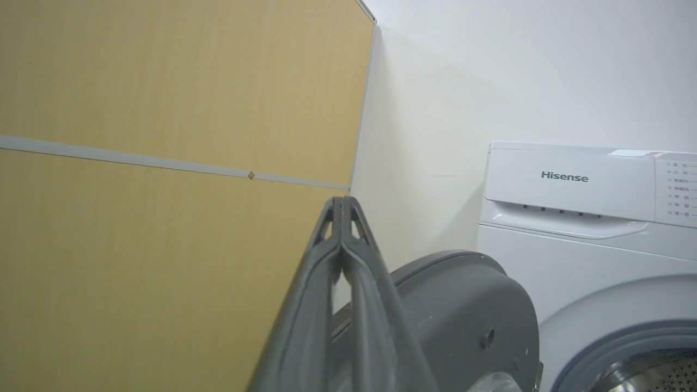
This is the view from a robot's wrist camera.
Can you measure the spot at pixel <477, 106> to the spot at pixel <550, 323>?
A) 19.4 cm
B) 140.5 cm
C) 72.7 cm
D) 37.6 cm
C

The spot at pixel <188, 154> — depth?
A) 119.6 cm
B) 55.4 cm
B

Which is closer to where the photo was taken from, the spot at pixel <477, 106> or the spot at pixel <584, 194>?
A) the spot at pixel <477, 106>
B) the spot at pixel <584, 194>
B

